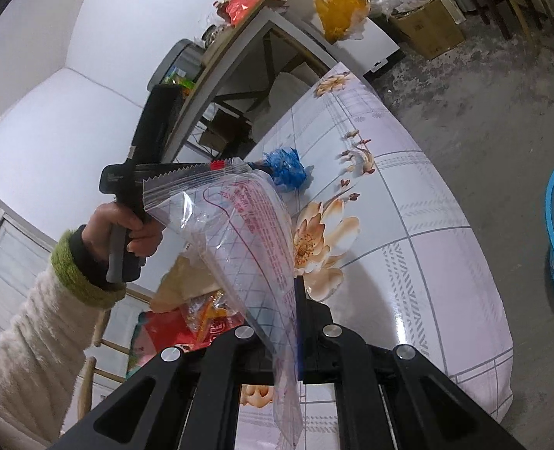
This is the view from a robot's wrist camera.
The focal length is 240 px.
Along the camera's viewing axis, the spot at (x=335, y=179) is 23.0 cm out.
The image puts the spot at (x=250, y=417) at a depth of 16.3 cm.
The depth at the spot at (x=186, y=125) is 81.9 cm.
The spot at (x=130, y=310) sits 152.4 cm from the camera.
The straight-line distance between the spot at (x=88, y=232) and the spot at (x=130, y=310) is 175.1 cm.
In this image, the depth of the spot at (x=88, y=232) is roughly 20.4 cm.
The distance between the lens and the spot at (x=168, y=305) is 28.7 cm.
